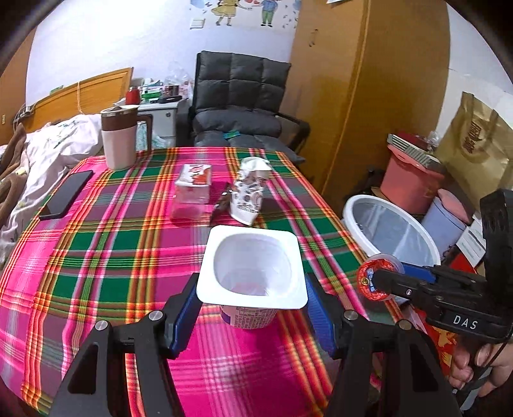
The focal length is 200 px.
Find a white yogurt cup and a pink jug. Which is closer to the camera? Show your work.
White yogurt cup: at (253, 263), depth ≈ 13.2 cm
Pink jug: at (119, 141), depth ≈ 30.3 cm
Comparison: 13.2 < 30.3
Closer to the camera: white yogurt cup
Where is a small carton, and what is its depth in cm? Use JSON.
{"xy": [194, 180], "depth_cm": 28.4}
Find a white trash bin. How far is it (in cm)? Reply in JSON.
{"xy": [388, 225], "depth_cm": 41.2}
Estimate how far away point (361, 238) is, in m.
0.276
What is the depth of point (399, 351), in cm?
4.6
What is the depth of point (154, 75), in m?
0.891
